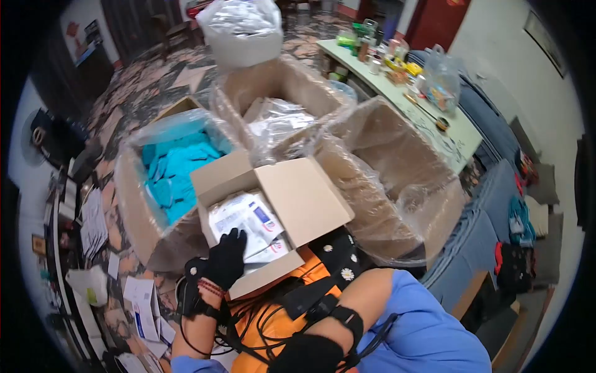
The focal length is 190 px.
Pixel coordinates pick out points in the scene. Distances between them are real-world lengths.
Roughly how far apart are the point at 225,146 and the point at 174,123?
0.287 m

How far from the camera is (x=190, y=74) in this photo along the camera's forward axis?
1601mm

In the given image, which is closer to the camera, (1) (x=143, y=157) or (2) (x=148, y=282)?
(1) (x=143, y=157)

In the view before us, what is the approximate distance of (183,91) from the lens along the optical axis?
59.54 inches

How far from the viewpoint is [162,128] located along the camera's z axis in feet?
2.227

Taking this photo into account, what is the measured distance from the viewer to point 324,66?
1.324 meters

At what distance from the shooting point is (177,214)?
647mm

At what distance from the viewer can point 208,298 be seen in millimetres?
304

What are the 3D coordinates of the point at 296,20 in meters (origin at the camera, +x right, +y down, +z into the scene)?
(-0.035, -2.312, 1.981)

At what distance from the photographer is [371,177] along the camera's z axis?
603 millimetres

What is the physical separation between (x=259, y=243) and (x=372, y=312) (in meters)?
0.368

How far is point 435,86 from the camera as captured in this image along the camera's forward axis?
0.900 m

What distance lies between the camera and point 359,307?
17.9 cm

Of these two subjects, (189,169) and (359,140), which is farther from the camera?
(359,140)

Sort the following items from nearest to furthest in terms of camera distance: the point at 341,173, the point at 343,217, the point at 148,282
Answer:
the point at 343,217 → the point at 341,173 → the point at 148,282

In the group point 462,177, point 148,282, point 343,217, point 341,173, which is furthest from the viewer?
point 462,177

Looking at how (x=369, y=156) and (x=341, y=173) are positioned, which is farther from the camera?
(x=369, y=156)

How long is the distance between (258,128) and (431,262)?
0.967 m

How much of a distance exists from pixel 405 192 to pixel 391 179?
0.370 feet

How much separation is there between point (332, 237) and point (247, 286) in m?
0.297

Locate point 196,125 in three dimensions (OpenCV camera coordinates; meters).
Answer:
(-0.432, -0.241, 0.697)

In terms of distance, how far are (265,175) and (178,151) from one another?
491mm

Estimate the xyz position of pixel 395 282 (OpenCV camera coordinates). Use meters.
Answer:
(0.138, 0.142, 0.219)
